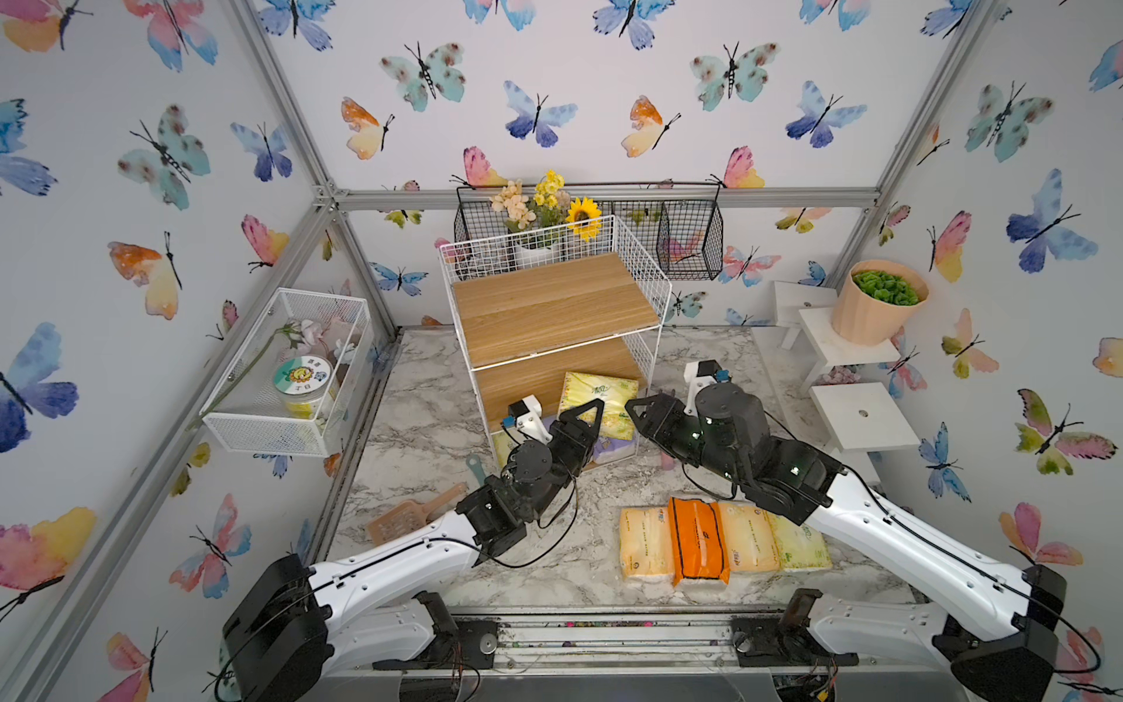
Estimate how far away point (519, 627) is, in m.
0.778
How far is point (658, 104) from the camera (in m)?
0.837
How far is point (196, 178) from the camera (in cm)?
65.9
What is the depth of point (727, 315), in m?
1.238
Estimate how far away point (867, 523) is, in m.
0.446
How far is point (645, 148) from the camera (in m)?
0.902
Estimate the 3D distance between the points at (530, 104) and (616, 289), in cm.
41.8
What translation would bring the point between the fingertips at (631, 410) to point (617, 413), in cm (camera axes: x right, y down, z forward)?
-2.2, 0.4, -0.2
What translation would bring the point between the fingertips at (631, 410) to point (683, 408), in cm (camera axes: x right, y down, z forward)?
6.1, -1.0, -8.6
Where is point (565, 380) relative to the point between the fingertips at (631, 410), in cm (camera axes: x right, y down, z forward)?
-10.7, -4.6, 3.8
